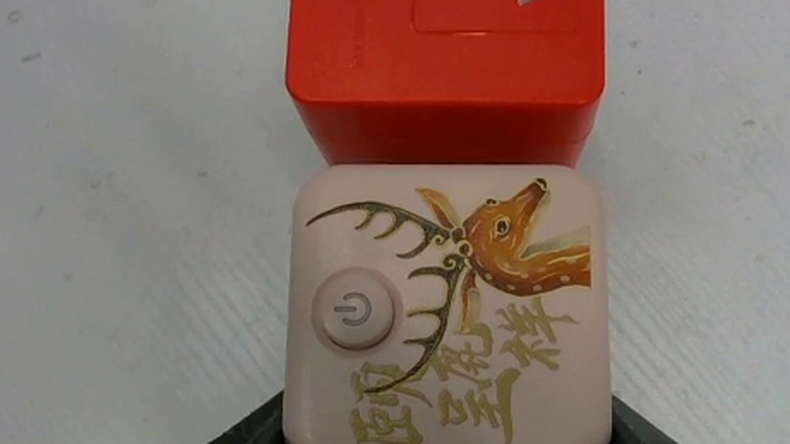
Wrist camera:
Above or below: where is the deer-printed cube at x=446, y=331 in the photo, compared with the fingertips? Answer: above
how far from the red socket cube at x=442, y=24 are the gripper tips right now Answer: 3.0 inches
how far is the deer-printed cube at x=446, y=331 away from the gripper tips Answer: 1.6 inches
